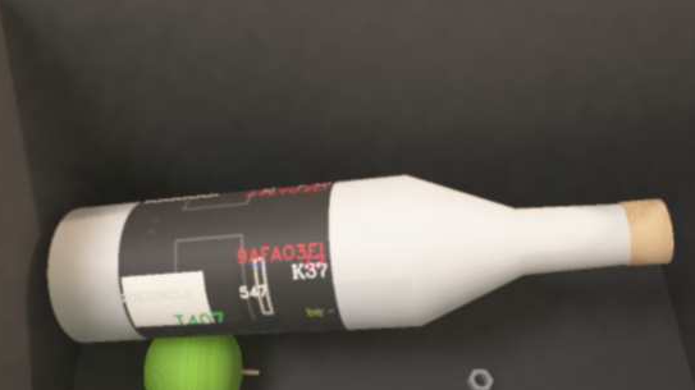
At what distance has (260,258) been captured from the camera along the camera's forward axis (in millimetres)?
332

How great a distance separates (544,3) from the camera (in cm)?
32.4

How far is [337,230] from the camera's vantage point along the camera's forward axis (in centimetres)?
32.9

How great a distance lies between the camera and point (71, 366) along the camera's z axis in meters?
0.422

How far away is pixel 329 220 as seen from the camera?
1.089 ft

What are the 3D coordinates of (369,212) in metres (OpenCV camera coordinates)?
(0.010, 0.008, 0.330)

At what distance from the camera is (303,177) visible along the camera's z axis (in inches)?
17.48

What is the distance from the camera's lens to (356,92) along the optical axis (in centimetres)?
37.5

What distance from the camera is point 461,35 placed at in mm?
340

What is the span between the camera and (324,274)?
0.327 meters
